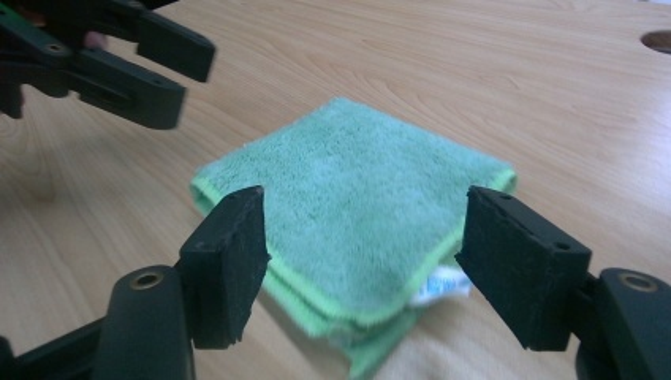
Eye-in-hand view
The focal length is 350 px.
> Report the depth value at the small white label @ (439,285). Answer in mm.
Approx. 136 millimetres.
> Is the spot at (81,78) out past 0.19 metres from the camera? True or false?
False.
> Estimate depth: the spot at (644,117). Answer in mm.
Approx. 220 millimetres.
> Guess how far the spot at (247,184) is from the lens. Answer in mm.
Approx. 176 millimetres.
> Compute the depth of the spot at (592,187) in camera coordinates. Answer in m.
Approx. 0.186 metres.
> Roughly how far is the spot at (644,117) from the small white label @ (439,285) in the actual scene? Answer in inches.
Approx. 7.8 inches.
